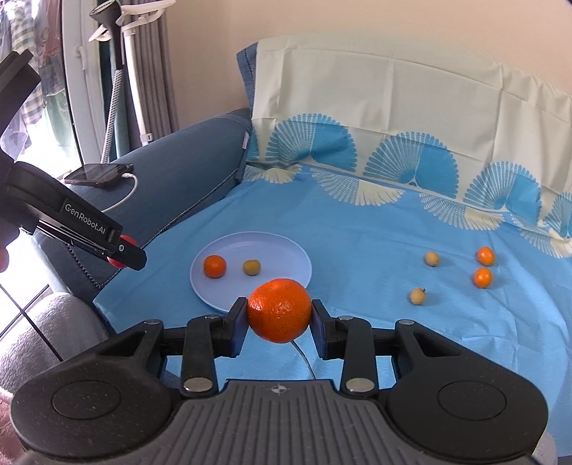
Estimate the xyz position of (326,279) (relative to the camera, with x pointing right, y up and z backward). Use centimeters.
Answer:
(6.6, -7.5, -43.5)

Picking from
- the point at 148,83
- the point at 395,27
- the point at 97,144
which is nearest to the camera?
the point at 395,27

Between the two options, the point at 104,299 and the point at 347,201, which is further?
the point at 347,201

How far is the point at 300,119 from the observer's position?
0.691 metres

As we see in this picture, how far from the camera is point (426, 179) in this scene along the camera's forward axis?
0.648 metres

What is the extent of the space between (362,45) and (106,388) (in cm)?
77.9

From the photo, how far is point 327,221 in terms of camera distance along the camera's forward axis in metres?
0.565

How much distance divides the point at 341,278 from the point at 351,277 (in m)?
0.018

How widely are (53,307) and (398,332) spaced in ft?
1.318

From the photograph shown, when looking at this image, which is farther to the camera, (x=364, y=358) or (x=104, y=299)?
(x=104, y=299)

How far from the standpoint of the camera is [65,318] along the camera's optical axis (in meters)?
0.261

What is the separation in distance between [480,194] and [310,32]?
690 mm

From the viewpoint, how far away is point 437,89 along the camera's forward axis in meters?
0.551

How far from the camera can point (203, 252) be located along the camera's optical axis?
44.9 cm

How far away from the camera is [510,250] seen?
18.18 inches

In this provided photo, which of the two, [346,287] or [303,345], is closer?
[303,345]

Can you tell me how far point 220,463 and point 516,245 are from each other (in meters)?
0.708

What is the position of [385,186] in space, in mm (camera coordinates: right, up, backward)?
(258, 122, -675)

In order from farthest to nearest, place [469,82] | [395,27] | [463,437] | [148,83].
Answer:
[148,83]
[395,27]
[469,82]
[463,437]

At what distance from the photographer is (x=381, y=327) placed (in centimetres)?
34.9

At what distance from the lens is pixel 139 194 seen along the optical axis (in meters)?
0.427

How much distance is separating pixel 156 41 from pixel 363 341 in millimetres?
1186

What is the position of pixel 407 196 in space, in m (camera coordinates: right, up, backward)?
(0.304, 0.092, -0.637)
